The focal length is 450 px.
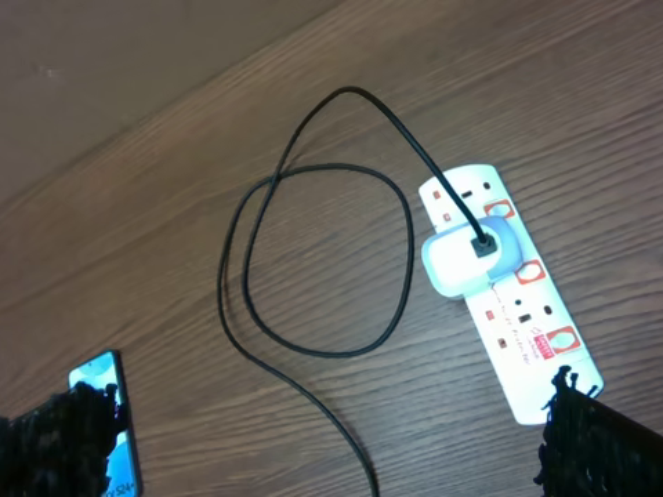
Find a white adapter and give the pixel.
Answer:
[452,262]

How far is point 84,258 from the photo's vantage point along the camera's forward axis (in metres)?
0.570

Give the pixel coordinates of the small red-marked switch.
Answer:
(531, 271)

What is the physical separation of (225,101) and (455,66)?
26.8 cm

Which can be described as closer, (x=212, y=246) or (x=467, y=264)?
(x=467, y=264)

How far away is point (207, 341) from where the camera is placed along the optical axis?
0.467 meters

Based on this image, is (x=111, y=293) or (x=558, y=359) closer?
(x=558, y=359)

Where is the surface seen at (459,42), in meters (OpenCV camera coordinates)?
(0.125, -0.201, 0.433)

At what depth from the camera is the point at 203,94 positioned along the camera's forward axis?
1.815 ft

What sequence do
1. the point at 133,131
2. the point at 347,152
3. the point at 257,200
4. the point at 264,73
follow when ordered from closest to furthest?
the point at 347,152 → the point at 257,200 → the point at 264,73 → the point at 133,131

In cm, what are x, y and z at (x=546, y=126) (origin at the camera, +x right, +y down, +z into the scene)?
(18.5, -10.5, 38.3)

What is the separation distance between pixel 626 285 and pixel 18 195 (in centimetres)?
76.3

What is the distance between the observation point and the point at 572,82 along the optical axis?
382 mm

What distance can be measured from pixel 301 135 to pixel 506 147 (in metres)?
0.208

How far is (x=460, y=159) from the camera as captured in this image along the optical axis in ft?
1.332

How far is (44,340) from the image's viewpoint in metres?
0.564

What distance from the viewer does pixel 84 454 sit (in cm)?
8.4

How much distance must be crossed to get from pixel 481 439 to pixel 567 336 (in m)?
0.105

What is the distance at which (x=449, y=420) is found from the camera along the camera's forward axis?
0.360m
